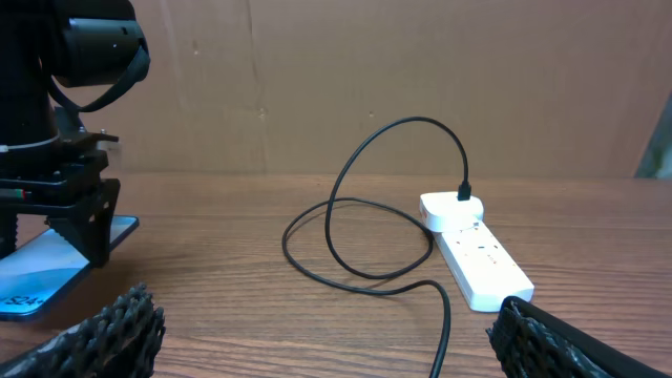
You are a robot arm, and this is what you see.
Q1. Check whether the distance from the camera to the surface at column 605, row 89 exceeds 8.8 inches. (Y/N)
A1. Y

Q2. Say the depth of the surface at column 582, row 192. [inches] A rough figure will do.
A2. 22

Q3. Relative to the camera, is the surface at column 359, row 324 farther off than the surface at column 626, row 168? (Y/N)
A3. N

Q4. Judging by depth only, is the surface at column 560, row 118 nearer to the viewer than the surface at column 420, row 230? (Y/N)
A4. N

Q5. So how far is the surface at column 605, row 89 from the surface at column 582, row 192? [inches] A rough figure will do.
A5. 7

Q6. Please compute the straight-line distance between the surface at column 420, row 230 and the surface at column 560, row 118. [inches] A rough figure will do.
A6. 13

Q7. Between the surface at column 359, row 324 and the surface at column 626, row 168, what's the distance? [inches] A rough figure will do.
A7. 23

